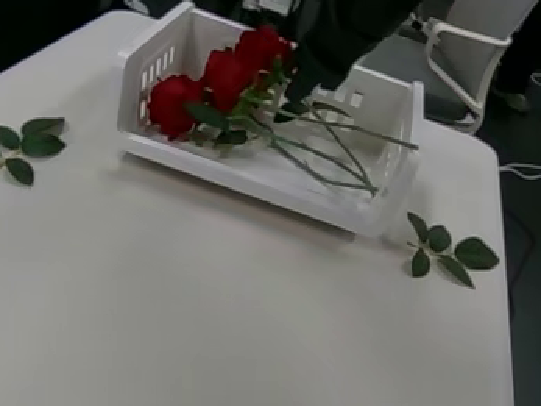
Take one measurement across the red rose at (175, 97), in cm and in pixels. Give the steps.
Real span ≈ 7.7 cm
Endpoints: (165, 135), (182, 75)
Span in pixels = √((182 − 165)² + (135 − 75)²) = 62 px
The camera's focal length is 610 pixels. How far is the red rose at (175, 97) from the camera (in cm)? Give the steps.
Depth = focal length × real span / span in pixels = 610 × 7.7 / 62 = 75.8 cm
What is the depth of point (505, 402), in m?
0.608
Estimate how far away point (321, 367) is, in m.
0.583
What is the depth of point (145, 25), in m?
1.080
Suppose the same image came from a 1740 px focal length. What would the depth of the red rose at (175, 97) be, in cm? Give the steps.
Depth = focal length × real span / span in pixels = 1740 × 7.7 / 62 = 216.1 cm
